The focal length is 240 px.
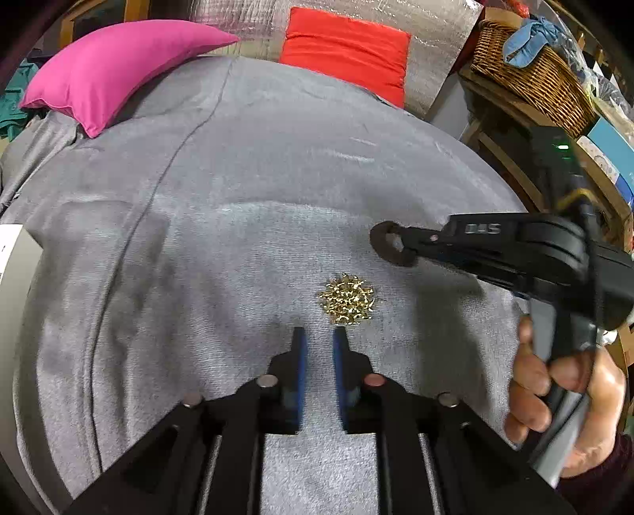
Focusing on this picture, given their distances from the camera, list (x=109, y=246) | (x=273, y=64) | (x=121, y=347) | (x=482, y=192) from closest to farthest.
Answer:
(x=121, y=347) → (x=109, y=246) → (x=482, y=192) → (x=273, y=64)

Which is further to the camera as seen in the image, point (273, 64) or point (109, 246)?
point (273, 64)

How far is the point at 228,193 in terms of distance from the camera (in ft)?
0.688

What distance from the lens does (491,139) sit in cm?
73.1

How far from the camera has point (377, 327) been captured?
0.544 feet

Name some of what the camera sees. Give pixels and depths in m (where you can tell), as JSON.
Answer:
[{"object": "grey bedcover", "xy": [238, 198], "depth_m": 0.208}, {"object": "pink pillow", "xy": [115, 67]}, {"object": "wicker basket", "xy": [531, 71]}, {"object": "red pillow", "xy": [345, 52]}]

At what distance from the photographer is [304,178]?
241mm

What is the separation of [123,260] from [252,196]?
0.420ft

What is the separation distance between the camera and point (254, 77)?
1.174 feet

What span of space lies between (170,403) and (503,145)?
3.956 ft

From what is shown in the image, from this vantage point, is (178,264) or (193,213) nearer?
(178,264)

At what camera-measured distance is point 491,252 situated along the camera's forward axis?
105 mm

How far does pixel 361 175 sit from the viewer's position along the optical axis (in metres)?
0.265

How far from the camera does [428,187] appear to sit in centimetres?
29.4

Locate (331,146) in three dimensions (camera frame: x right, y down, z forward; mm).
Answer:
(20, -168, 294)

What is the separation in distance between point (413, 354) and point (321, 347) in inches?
2.71

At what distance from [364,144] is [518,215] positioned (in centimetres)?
29.4

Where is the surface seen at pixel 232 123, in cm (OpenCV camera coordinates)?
(-12.5, -22.1, 29.6)
